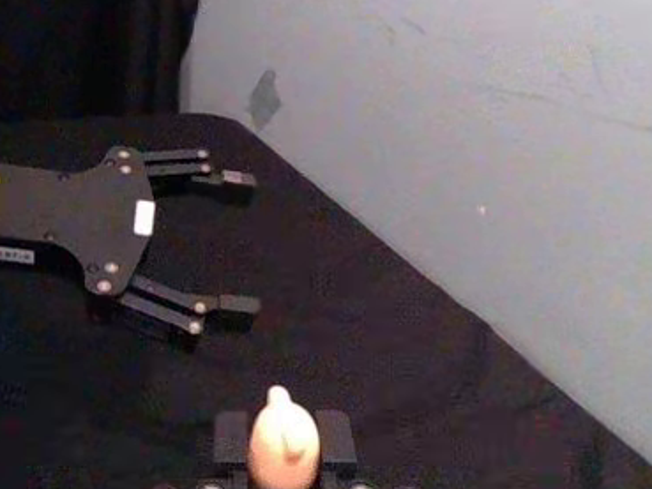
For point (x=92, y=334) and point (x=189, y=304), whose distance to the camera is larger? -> point (x=92, y=334)
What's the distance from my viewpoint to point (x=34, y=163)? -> 643 millimeters
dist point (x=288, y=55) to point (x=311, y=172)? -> 125 millimeters
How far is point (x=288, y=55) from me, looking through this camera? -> 717 millimeters
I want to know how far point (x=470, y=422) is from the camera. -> 432 millimeters
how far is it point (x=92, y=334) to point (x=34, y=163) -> 271 millimeters
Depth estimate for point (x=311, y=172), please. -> 712 millimeters
